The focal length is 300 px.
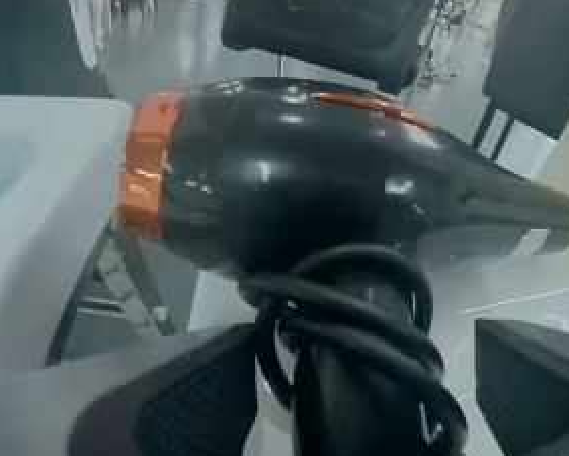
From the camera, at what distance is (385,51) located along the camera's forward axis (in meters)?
0.550

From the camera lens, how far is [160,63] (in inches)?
65.85

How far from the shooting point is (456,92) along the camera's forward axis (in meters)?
1.753

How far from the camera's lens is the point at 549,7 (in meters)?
0.334

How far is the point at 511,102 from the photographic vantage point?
541 mm

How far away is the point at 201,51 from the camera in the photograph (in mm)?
1838

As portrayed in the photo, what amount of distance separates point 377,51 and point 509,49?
0.303m

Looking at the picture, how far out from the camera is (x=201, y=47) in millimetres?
1901

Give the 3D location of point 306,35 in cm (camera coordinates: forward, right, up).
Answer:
(59.0, 2.8, 41.6)

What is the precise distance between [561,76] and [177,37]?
243.0 cm

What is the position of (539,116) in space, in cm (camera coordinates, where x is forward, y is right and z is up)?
(49.8, 56.9, 24.4)

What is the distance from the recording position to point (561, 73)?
39.6cm

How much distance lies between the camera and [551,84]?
1.406 feet

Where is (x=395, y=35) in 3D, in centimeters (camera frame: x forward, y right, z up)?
(52.3, 21.3, 40.1)
